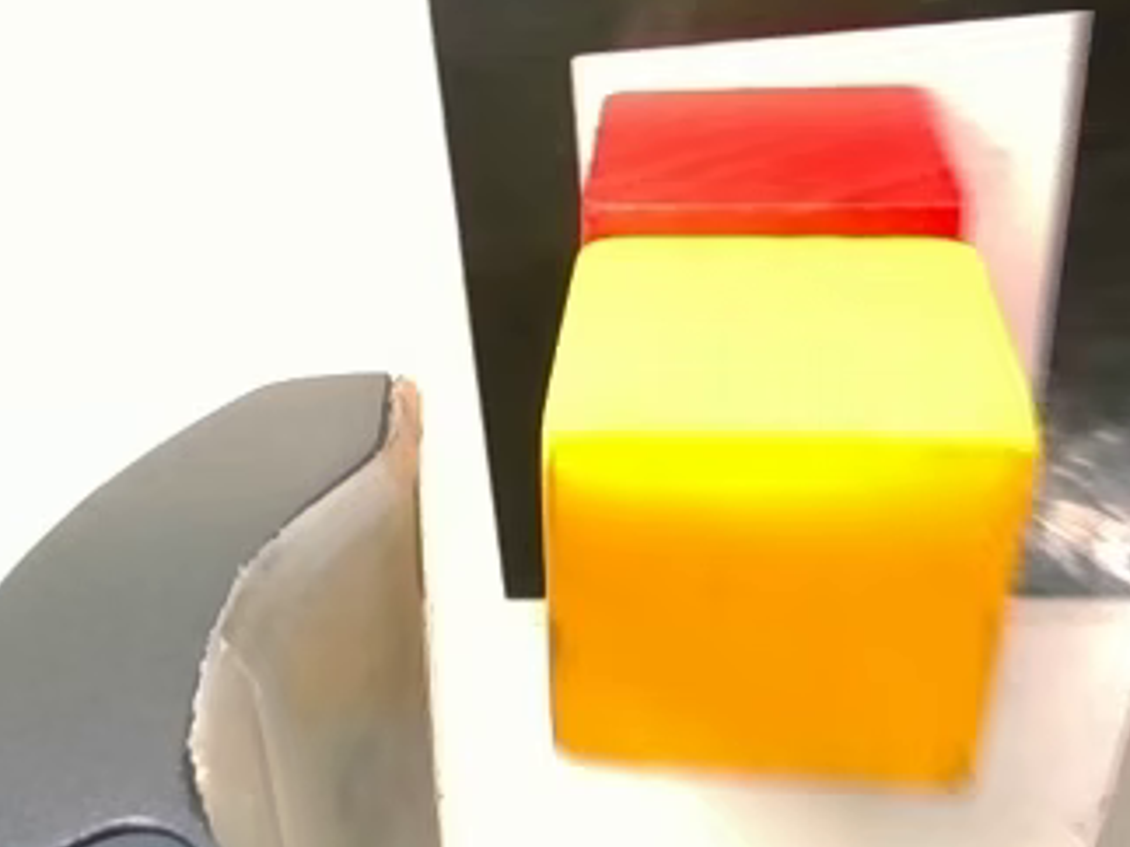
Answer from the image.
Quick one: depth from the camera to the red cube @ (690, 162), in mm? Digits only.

155

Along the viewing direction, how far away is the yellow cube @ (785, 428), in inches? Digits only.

4.5

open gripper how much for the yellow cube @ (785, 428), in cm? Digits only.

4.0

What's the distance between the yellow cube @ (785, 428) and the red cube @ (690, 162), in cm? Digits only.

5.3

